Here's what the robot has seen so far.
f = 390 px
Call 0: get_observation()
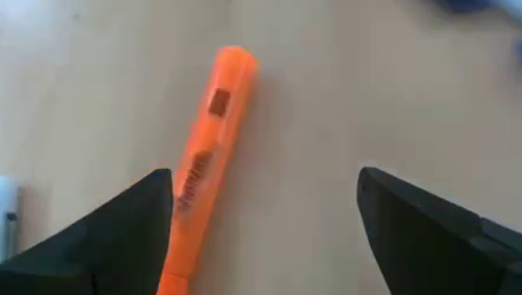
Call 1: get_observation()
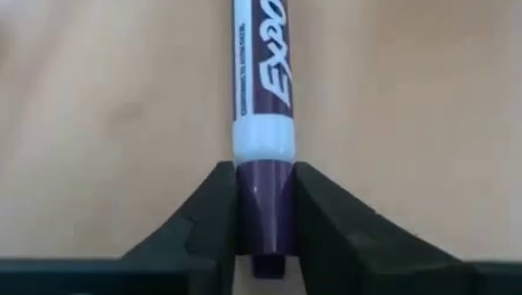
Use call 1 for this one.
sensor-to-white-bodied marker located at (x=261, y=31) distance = 10 cm
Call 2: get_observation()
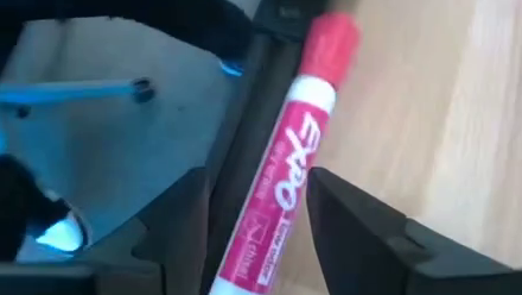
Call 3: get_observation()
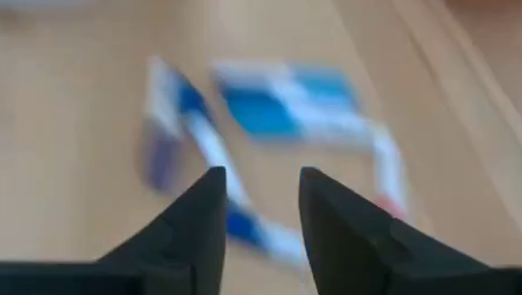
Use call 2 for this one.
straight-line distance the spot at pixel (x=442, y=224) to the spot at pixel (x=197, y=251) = 9 cm
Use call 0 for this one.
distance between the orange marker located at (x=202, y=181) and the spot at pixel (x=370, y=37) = 10 cm
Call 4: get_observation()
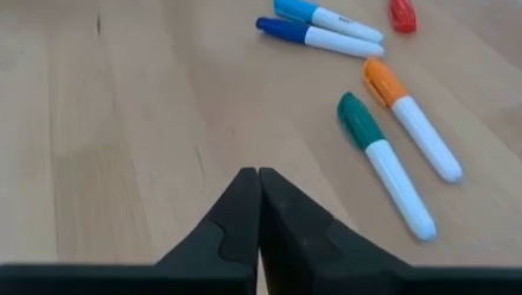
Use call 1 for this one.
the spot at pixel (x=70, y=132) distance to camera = 10 cm
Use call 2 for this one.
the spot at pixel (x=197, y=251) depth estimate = 9 cm
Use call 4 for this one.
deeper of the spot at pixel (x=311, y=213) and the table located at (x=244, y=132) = the table located at (x=244, y=132)
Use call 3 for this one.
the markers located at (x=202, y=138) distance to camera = 24 cm
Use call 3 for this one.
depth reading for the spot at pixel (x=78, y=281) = 3 cm
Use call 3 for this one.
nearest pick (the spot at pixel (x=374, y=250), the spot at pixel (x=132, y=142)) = the spot at pixel (x=374, y=250)
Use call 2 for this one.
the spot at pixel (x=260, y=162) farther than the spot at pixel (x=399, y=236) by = 7 cm
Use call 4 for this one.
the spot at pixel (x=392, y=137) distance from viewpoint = 22 cm
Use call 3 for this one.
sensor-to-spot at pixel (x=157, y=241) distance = 6 cm
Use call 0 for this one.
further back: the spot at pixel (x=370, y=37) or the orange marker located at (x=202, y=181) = the spot at pixel (x=370, y=37)
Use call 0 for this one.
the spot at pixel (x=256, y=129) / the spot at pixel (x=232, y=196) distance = 3 cm
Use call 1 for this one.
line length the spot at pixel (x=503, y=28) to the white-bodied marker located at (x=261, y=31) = 7 cm
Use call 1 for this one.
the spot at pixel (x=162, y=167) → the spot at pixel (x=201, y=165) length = 1 cm
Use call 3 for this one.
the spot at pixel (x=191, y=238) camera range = 7 cm
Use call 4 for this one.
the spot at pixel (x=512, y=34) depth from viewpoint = 26 cm
